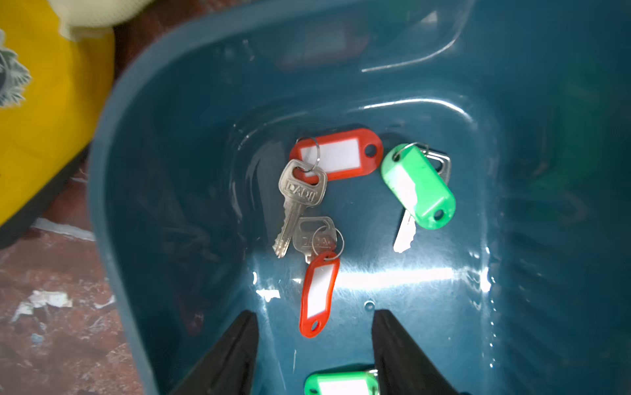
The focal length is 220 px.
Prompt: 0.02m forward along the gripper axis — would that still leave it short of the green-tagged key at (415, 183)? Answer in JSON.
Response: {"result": true}

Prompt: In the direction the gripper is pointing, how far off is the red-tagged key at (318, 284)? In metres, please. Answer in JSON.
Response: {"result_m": 0.025}

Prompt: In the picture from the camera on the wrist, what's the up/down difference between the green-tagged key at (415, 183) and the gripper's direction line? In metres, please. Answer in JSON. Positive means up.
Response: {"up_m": 0.045}

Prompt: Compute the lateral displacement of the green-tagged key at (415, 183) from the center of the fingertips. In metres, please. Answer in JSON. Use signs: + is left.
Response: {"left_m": -0.049}

